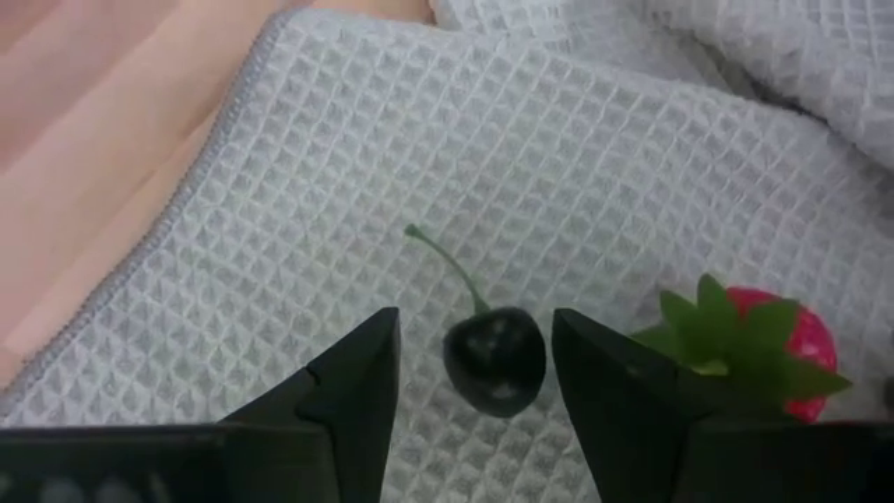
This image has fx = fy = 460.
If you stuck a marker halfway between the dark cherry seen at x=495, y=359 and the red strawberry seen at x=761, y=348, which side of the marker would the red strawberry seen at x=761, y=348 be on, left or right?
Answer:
right
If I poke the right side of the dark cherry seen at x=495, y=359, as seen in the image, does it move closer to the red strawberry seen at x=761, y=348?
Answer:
no
